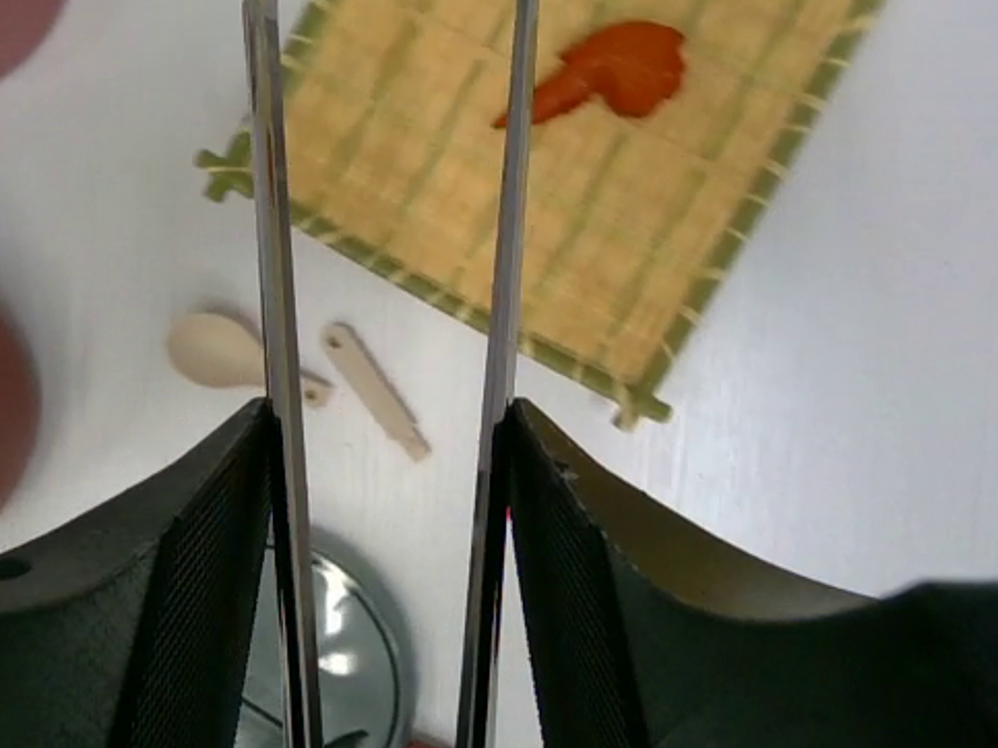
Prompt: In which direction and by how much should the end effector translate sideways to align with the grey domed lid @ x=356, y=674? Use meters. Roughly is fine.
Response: Left: 0.02 m

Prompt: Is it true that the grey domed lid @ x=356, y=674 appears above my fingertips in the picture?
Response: No

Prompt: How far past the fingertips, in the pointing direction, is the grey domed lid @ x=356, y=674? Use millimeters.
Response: 24 mm

